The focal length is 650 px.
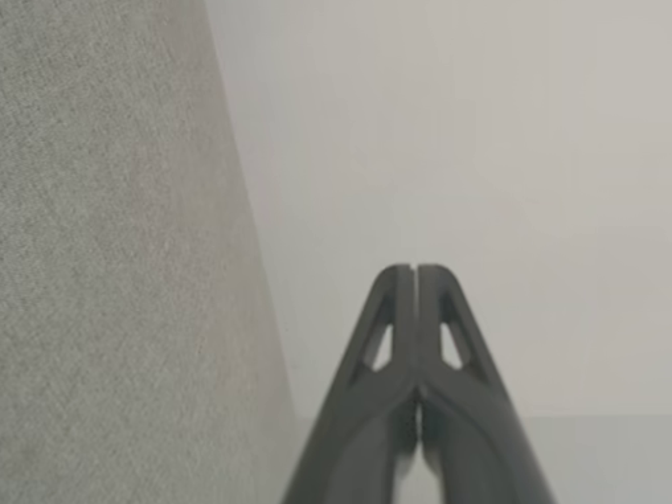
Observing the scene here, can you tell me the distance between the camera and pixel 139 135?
28.7cm

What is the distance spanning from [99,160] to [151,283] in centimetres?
6.6

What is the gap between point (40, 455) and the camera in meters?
0.228

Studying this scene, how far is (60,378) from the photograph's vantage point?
236 mm

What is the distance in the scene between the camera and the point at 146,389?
295 mm

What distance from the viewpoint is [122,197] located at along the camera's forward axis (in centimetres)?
27.3

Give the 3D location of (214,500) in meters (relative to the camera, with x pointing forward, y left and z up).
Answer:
(0.375, 0.064, -0.132)

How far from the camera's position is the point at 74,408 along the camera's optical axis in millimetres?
244

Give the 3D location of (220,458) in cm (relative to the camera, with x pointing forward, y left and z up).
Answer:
(38.4, 6.3, -11.3)

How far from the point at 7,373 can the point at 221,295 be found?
184 mm

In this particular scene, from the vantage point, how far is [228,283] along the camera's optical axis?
40.2 centimetres

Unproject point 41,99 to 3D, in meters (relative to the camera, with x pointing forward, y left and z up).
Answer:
(0.220, 0.096, 0.050)

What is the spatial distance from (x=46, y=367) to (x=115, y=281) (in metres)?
0.048

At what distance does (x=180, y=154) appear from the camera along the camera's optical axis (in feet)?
1.087

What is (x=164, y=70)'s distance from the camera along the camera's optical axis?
0.311 metres

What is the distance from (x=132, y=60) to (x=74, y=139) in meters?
0.058
